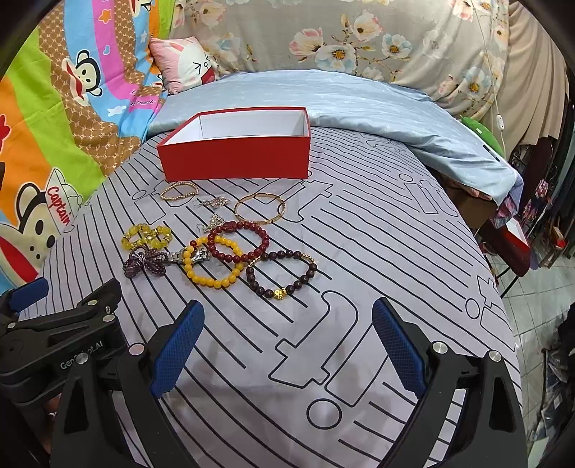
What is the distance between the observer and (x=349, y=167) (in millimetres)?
344

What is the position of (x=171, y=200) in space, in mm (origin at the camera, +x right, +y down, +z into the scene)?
(-167, -60, 282)

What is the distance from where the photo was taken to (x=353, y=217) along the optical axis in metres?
0.26

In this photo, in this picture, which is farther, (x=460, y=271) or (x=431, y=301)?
(x=460, y=271)

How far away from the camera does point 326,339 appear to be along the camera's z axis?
167mm

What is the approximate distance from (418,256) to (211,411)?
253 mm

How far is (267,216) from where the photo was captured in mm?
264

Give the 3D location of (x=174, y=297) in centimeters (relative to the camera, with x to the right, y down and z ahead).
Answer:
(-10.8, 5.2, 18.8)

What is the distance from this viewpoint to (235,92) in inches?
25.56

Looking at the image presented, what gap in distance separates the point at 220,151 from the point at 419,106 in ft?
3.35

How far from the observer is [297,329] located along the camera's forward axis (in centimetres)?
17.3

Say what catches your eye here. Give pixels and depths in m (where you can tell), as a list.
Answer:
- amber-yellow bead bracelet [212,266]
- open red rectangular cardboard box [235,158]: 0.290 m
- dark brown bead bracelet [284,273]
- grey line-patterned bedsheet [377,252]: 0.228 m

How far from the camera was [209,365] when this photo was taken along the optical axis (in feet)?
0.48

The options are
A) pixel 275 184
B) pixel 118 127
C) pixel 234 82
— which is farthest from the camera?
pixel 234 82

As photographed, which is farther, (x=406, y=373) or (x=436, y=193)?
(x=436, y=193)

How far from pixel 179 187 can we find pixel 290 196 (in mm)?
172

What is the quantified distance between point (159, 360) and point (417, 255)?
0.25m

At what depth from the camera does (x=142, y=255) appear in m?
0.21
